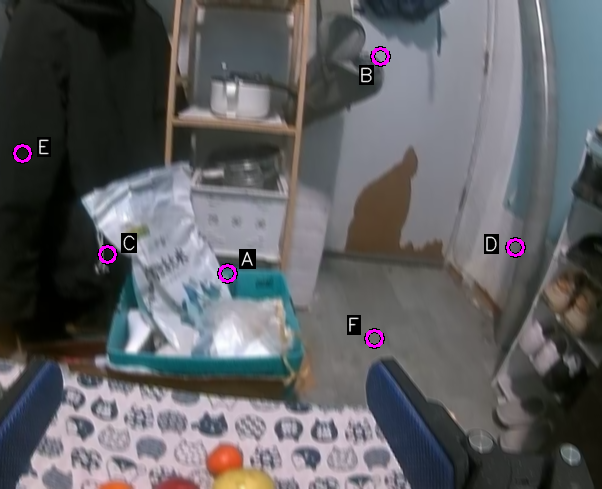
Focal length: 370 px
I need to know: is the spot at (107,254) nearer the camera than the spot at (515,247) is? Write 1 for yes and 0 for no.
1
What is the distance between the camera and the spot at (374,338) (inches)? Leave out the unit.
51.4
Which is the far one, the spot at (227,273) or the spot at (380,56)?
spot at (380,56)
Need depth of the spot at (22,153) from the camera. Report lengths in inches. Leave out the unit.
20.1
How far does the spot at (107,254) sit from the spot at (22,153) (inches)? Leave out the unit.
10.5
